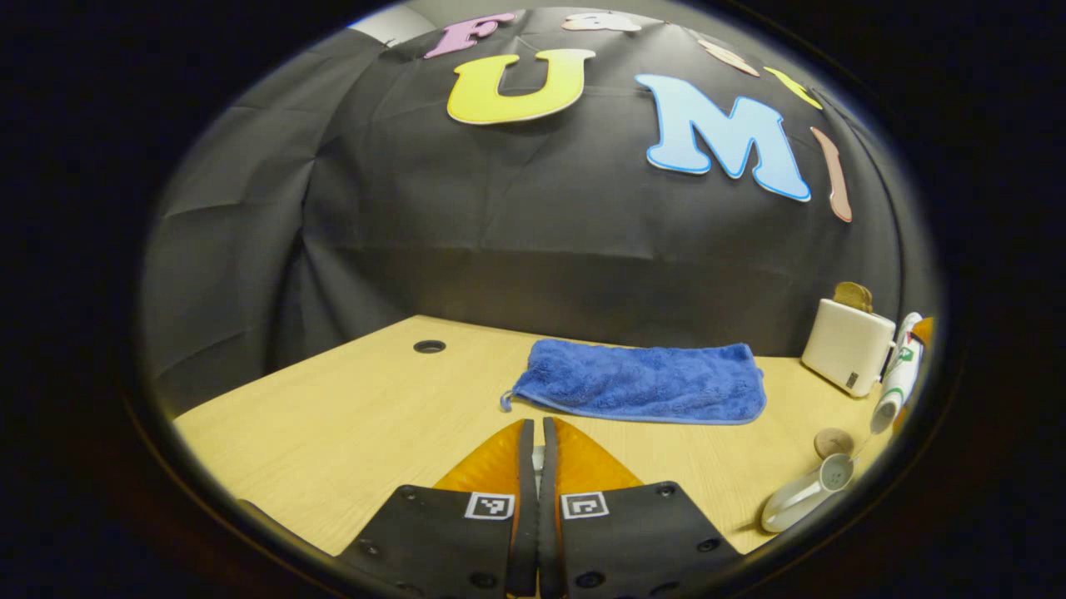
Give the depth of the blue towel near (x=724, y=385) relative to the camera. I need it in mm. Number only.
293
